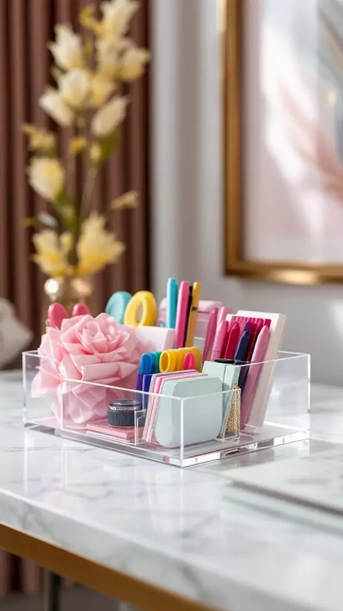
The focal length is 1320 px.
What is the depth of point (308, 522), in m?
1.369
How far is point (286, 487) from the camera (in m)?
1.443
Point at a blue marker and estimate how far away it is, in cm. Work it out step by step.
Position in the image: (171, 303)
Endpoints: (170, 328), (172, 278)
Apparent size = sqrt((172 - 170)^2 + (328 - 278)^2) = 50 px
Physical size ≈ 7.0 cm
Depth = focal length * physical size / apparent size = 1320 * 7.0 / 50 = 184.8 cm
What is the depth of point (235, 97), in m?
2.383
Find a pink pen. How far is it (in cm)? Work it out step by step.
Position in the image: (253, 374)
Endpoints: (240, 426), (266, 325)
Apparent size = sqrt((266 - 240)^2 + (426 - 325)^2) = 104 px
Physical size ≈ 13.3 cm
Depth = focal length * physical size / apparent size = 1320 * 13.3 / 104 = 168.8 cm
